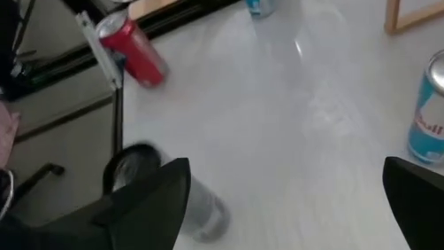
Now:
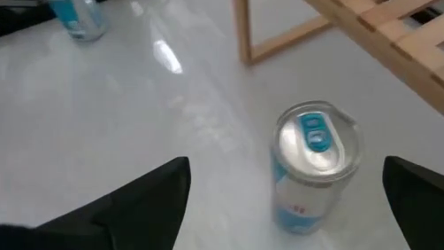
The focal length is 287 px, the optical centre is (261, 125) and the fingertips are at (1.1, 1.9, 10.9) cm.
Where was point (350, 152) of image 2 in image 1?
out of view
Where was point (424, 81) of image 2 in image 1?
out of view
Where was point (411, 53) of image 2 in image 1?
out of view
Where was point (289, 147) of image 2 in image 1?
[439, 76]
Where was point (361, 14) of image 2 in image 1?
out of view
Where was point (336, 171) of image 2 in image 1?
out of view
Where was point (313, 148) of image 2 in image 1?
out of view
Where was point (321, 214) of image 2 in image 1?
out of view
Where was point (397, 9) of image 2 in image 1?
out of view
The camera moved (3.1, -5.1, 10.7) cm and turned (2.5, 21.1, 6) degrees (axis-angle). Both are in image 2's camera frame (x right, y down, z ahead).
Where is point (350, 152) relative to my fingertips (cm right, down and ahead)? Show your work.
In image 1: out of view, so can't triangulate
Estimated depth ≈ 15.1 cm
Right of the camera = (x - centre x) × depth / focal length = (350 - 261) × 15.1 / 287 = 4.7 cm
Down from the camera = (y - centre y) × depth / focal length = (152 - 125) × 15.1 / 287 = 1.4 cm
From the fingertips = (right, down, depth) - fingertips = (4.7, 1.4, 15.1) - (1.1, 1.9, 10.9) = (3.6, -0.5, 4.2) cm
Is that point where the fingertips would close? no
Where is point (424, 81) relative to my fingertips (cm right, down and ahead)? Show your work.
In image 1: out of view, so can't triangulate
Estimated depth ≈ 14.7 cm
Right of the camera ≈ 8.5 cm
Down from the camera ≈ -2.3 cm
From the fingertips = (right, down, depth) - fingertips = (8.5, -2.3, 14.7) - (1.1, 1.9, 10.9) = (7.4, -4.2, 3.8) cm
Is that point where the fingertips would close? no
